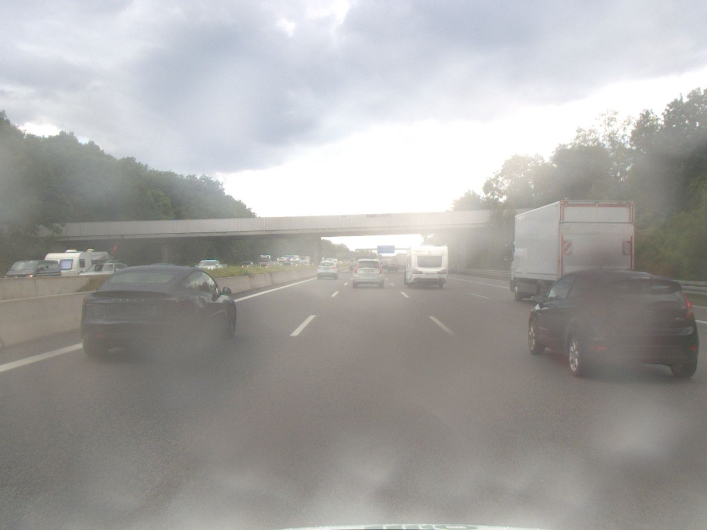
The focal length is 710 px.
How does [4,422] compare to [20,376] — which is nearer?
[4,422]

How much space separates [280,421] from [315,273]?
58.7 meters

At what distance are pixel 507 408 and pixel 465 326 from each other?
32.5ft

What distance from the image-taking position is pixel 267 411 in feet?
24.2

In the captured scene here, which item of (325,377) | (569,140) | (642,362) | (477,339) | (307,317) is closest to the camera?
(642,362)

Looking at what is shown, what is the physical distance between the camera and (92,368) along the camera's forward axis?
31.2 feet

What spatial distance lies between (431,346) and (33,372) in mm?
6647

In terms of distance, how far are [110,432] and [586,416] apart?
4569mm

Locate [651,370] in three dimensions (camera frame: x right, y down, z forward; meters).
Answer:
(3.46, 1.17, 8.16)

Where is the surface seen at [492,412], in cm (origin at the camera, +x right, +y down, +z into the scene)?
(141, 143, 719)

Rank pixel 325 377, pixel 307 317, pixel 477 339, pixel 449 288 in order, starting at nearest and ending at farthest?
pixel 325 377
pixel 477 339
pixel 307 317
pixel 449 288

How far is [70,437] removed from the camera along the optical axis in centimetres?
628

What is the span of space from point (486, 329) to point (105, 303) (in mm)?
9656

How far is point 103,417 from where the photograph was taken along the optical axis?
7085mm

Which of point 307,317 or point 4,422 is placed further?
point 307,317

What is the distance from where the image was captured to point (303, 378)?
30.5ft

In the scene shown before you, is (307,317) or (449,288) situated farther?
(449,288)

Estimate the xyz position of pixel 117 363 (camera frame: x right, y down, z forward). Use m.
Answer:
(-2.99, 1.19, 9.19)

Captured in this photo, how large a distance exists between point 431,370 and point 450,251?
107ft

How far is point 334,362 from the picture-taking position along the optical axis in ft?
35.9

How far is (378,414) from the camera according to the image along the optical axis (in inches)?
285

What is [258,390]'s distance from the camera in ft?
28.2

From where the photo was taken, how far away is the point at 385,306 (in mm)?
24702
